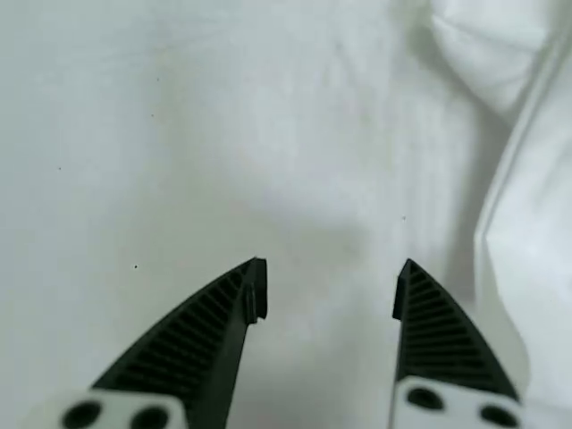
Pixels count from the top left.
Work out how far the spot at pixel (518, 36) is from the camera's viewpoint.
Around 12.7 centimetres.
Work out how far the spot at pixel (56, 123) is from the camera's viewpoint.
Around 21.1 centimetres.
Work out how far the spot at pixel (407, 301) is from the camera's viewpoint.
Around 11.2 centimetres.
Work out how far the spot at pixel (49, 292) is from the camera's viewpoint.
Around 22.3 centimetres.
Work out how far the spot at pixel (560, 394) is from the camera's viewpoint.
Around 13.1 centimetres.
